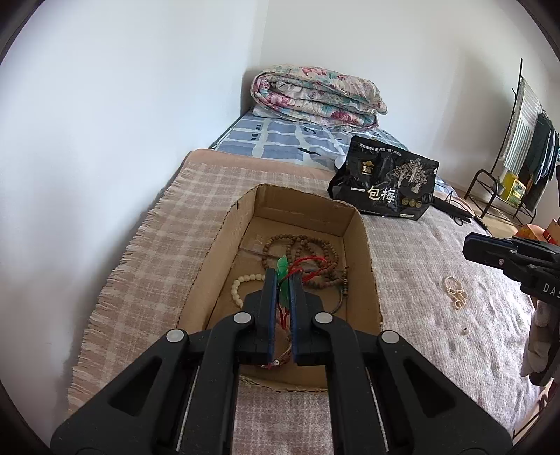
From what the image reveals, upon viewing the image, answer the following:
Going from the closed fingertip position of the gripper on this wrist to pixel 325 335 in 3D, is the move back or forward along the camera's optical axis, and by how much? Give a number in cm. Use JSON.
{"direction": "back", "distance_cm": 5.9}

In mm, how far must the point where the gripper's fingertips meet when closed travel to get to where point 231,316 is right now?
55

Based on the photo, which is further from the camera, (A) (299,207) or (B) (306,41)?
(B) (306,41)

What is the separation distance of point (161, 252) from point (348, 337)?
27.8cm

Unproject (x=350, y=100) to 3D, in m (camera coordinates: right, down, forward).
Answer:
(0.373, -0.640, 0.977)

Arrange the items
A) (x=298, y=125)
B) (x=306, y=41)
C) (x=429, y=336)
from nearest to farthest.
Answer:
1. (x=429, y=336)
2. (x=298, y=125)
3. (x=306, y=41)

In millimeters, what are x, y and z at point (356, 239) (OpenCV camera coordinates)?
(107, 26, 292)

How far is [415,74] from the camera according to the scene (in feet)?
3.79

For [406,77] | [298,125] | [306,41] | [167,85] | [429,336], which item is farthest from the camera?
[406,77]

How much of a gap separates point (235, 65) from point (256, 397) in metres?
1.00

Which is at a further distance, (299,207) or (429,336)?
(299,207)

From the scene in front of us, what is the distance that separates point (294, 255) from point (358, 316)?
4.79 inches

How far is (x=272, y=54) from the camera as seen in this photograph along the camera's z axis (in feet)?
3.87

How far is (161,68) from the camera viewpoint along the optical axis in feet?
0.86

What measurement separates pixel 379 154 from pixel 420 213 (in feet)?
0.62

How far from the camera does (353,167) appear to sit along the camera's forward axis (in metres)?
0.37

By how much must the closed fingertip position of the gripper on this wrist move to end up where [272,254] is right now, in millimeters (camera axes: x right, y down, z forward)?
(-11, 12, 165)

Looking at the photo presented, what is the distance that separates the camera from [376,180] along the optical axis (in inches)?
15.24

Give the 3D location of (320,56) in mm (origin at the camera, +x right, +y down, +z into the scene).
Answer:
(280, -1157, 1170)

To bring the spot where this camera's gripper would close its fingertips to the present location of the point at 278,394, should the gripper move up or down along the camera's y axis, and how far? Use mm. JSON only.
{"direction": "down", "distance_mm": 134}

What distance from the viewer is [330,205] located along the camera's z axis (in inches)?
12.83

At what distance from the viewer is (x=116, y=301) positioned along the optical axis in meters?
0.19

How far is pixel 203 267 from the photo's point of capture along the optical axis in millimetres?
195

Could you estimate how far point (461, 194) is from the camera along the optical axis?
1642 millimetres

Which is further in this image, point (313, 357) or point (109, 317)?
point (109, 317)

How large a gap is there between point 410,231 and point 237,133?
0.69m

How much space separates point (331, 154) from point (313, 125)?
42.9 cm
